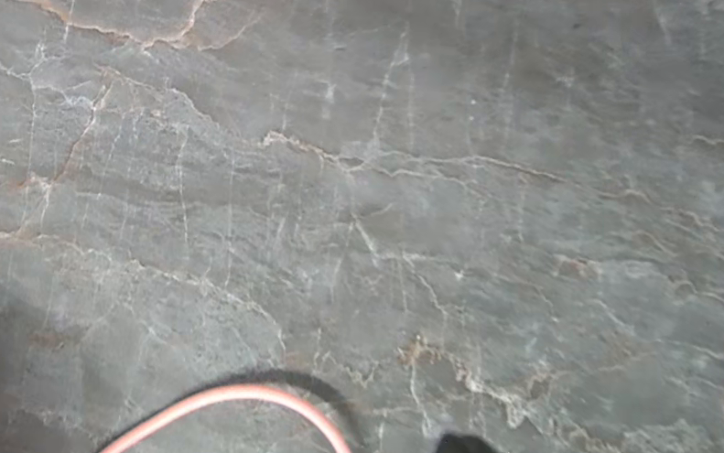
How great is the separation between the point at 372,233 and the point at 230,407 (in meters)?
0.07

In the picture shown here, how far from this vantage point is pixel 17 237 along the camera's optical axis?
21.8cm

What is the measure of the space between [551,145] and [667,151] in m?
0.03

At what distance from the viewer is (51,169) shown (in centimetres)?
21.8

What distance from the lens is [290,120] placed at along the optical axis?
22.4 centimetres

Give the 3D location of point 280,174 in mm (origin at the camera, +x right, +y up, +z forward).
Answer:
(-29, 17, 224)

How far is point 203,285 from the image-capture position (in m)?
0.22

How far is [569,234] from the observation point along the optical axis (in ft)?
0.75

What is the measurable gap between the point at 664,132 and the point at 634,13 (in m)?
0.04

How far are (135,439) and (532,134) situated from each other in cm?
16.6

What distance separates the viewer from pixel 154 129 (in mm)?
220

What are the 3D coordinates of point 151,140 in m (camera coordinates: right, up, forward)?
(-0.078, 0.029, 0.220)

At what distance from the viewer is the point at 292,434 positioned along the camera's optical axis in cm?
22.5

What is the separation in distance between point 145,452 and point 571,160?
17.0cm

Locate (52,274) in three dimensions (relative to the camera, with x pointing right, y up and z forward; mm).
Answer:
(-117, -20, 219)

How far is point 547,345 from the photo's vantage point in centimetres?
22.9

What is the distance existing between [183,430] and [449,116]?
0.452 feet

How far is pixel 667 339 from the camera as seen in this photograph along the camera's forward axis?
23.2 cm
